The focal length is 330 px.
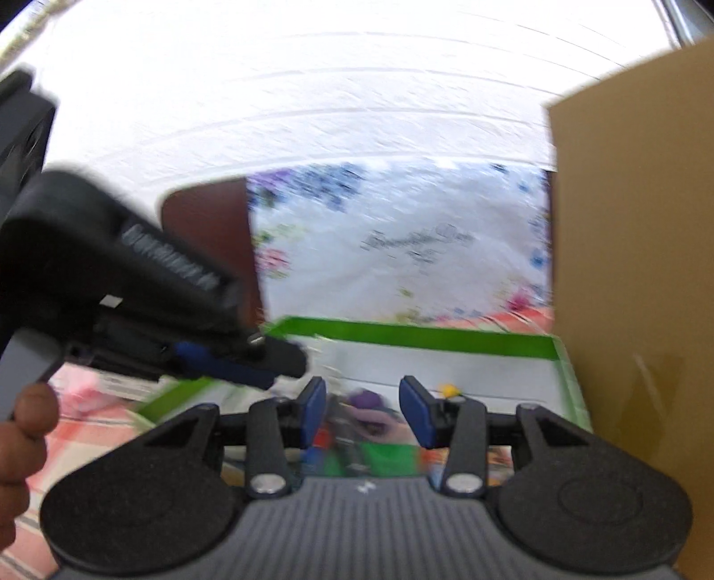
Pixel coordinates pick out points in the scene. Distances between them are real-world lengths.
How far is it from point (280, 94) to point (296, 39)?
3.84 inches

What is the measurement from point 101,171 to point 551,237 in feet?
2.388

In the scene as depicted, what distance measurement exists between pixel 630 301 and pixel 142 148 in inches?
23.37

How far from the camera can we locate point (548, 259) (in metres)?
0.465

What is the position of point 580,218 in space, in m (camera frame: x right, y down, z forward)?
(0.164, -0.069, 0.207)

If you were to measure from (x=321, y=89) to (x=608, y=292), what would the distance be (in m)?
0.426

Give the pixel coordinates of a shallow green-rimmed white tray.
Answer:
(415, 336)

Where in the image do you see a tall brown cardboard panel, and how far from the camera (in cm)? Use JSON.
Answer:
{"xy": [634, 268], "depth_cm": 15.1}

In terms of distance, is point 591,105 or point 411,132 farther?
point 411,132

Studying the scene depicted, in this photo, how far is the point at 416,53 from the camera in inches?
15.09

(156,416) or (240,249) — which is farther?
(240,249)

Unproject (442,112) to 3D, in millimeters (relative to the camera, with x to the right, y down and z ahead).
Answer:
(113, -287, 413)

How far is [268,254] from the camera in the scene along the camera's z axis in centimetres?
41.9

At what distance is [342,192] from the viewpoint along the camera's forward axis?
1.348 ft

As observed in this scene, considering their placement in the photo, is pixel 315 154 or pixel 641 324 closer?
pixel 641 324

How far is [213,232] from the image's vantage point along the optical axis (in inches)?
15.98

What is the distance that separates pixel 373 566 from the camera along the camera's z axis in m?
0.037

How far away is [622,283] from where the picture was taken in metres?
0.165

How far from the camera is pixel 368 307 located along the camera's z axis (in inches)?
17.87
